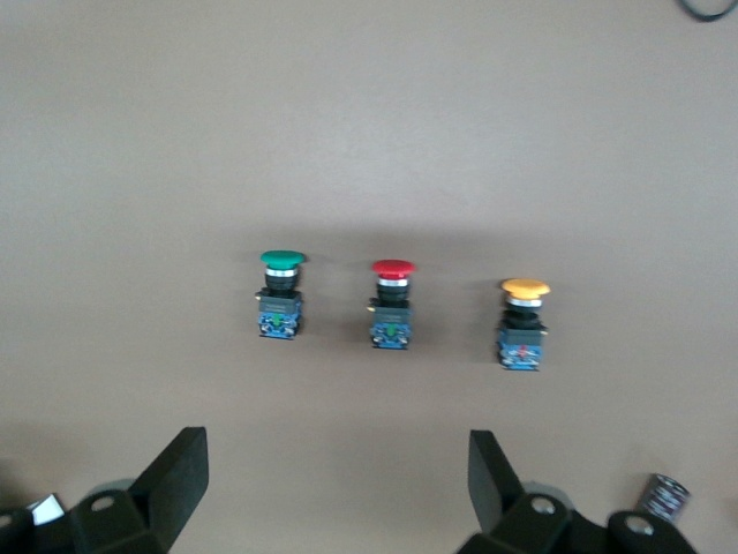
1. Would the gripper have to move left or right to meet the green button near <281, 294>?
A) right B) left
B
2. Would the gripper have to move left or right to meet the small dark cylinder near <661, 496>?
A) left B) right
B
3. fingertips to the small dark cylinder near <661, 496>, forward component along the approach axis only?
A) 11.0 cm B) 24.1 cm
B
4. In camera terms, does the TCP go up or down to point at the green button near <281, 294>?
A) up B) down
A
5. What is the forward (approach-axis) distance from the jaw tips to the green button near <281, 294>?
A) 25.3 cm B) 4.0 cm C) 7.4 cm D) 13.7 cm
A
